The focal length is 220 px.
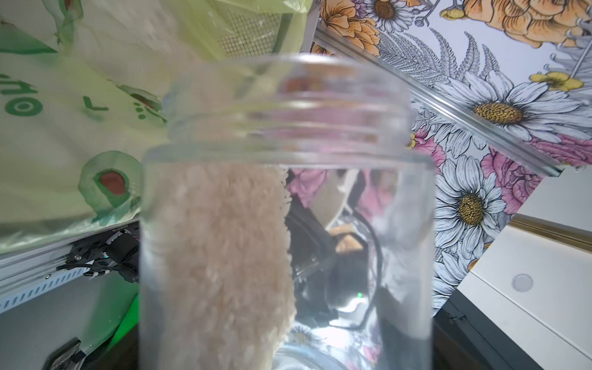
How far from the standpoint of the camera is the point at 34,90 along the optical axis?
0.111 meters

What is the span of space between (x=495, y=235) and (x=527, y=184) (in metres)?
0.181

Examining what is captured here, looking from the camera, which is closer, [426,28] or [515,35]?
[515,35]

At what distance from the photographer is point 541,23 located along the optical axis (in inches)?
14.21

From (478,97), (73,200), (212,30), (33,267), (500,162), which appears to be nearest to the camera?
(73,200)

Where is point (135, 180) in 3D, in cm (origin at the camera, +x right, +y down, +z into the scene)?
(-9.5, -0.3, 12.5)

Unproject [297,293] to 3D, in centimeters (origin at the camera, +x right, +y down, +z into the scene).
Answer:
(0.0, 4.5, 9.8)

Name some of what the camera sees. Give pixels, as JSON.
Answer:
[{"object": "moldy rice", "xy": [224, 257]}]

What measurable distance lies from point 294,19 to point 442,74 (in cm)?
60.2

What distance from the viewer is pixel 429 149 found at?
744 millimetres

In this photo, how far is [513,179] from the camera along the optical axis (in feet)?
2.404

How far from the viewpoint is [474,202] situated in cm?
75.1

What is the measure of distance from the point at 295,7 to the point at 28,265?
1.903ft

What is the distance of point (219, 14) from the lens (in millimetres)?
171

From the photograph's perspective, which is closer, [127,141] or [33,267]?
[127,141]

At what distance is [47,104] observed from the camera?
0.364 feet

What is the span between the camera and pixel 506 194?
29.12 inches

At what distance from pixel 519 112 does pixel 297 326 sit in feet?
2.611
